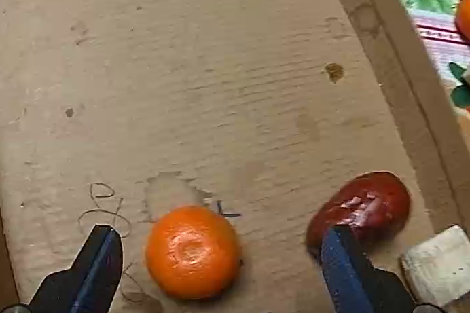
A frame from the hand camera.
To slide the orange seen at x=194, y=251 horizontally in the image until it touches the white chunk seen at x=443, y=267, which way does the orange seen at x=194, y=251 move, right or left?
Answer:
right
When pixel columns are numbered from the right, which object has the smaller column index, the white chunk or the orange seen at x=194, y=251?
Answer:
the white chunk
